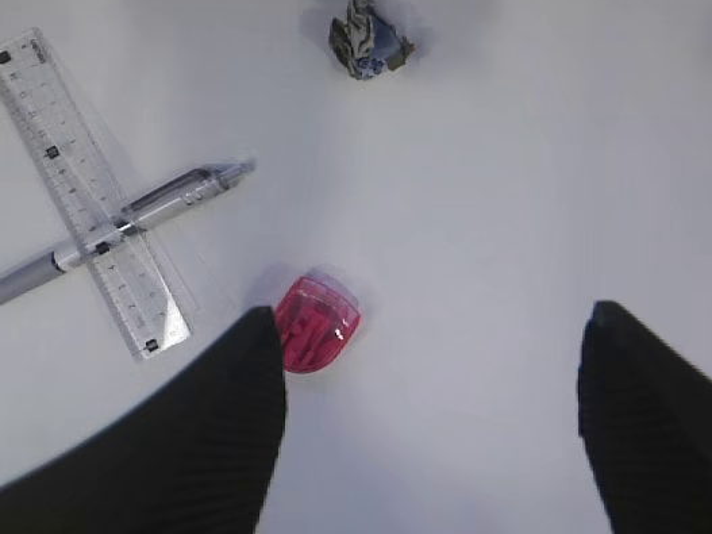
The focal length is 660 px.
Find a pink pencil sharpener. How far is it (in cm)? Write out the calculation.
Location: (318, 326)
Edge pixels: (280, 300), (344, 351)
Apparent size = √((344 − 280)² + (351 − 300)²) = 82 px
Real size ≈ 3.8 cm
Distance = focal length × real size / apparent size = 660 × 3.8 / 82 = 30.6 cm
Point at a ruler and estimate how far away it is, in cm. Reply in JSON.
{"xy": [88, 195], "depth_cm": 31.2}
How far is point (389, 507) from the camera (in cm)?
33.3
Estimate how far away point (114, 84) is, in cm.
31.3
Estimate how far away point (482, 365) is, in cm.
33.1
